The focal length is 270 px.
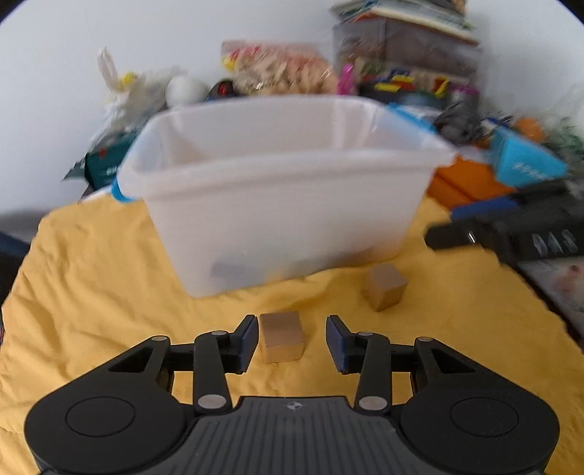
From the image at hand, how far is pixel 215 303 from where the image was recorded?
24.0cm

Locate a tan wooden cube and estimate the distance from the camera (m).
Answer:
(281, 338), 0.186 m

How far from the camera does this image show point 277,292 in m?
0.25

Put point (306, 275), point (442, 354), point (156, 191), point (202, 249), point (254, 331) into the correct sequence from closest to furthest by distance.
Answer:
point (442, 354) → point (254, 331) → point (156, 191) → point (202, 249) → point (306, 275)

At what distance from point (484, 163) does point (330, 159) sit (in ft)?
0.94

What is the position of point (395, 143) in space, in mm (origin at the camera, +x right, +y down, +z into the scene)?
(116, -129, 270)

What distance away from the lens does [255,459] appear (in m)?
0.04

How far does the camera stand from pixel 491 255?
273 mm

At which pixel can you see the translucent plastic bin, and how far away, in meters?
(285, 190), 0.183 meters

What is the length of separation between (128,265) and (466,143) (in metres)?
0.50

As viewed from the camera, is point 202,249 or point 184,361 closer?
point 184,361

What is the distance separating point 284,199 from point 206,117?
0.17 m

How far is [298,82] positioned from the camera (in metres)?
0.45

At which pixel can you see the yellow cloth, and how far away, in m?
[91,292], 0.230 m

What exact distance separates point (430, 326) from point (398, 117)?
0.22 meters

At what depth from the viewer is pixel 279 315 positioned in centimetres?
19.9

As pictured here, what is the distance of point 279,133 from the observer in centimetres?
30.7

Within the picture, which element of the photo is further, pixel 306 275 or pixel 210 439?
pixel 306 275

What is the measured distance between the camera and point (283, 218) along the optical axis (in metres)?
0.20

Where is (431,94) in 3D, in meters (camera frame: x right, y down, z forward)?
(0.300, -0.349, 0.447)
